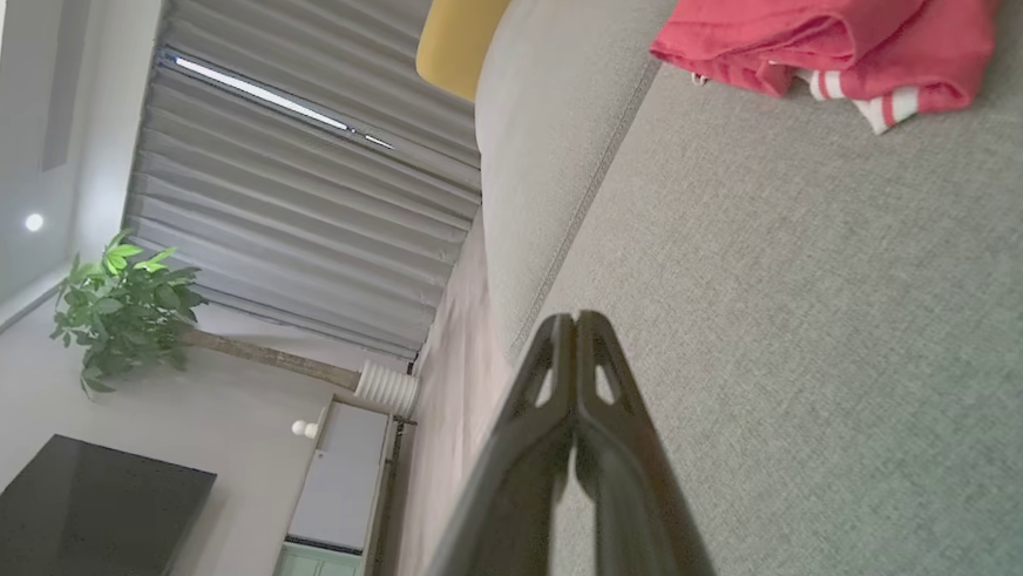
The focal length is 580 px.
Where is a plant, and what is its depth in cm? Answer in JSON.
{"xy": [127, 318], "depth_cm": 287.1}
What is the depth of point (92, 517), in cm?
224.4
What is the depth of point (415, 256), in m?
3.893
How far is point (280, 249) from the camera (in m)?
3.743
